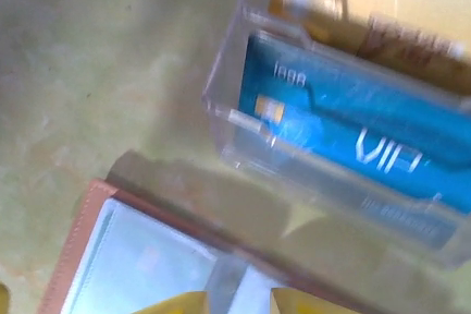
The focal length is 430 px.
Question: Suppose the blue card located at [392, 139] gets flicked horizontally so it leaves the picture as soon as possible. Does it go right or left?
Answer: right

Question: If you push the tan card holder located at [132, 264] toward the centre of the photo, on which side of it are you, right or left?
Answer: left

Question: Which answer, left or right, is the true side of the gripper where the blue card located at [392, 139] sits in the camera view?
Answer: right

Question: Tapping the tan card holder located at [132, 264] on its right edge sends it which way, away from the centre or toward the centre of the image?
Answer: away from the centre

